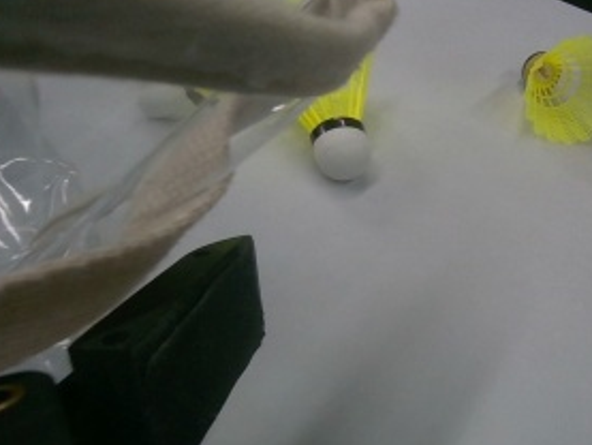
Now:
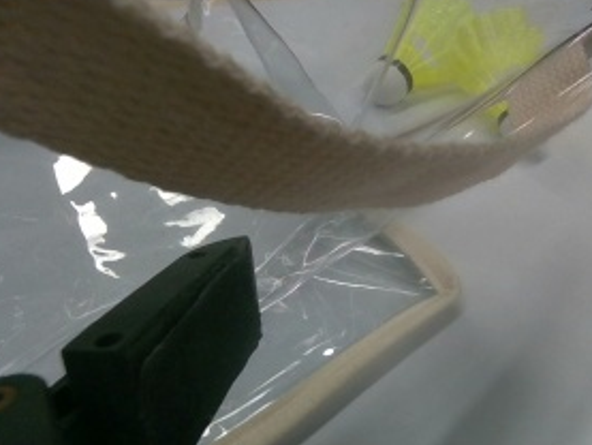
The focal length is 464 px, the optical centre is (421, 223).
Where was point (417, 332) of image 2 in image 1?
out of view
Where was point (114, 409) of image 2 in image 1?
on the gripper
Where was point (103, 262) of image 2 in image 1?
out of view
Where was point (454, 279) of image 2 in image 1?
hidden
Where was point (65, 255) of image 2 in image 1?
out of view
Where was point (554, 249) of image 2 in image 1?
[358, 316]
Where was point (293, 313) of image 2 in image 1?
out of view
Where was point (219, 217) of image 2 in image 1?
out of view
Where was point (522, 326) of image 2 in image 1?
out of view
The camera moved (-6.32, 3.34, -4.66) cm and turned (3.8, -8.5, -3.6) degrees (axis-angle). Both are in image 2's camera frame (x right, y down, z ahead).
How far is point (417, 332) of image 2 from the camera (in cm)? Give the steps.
Same point in image 1: out of view, so can't triangulate
Depth by eye ≈ 16.7 cm
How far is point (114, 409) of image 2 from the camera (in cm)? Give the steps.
Same point in image 1: it moves with the camera, so can't triangulate
Depth by eye ≈ 5.6 cm
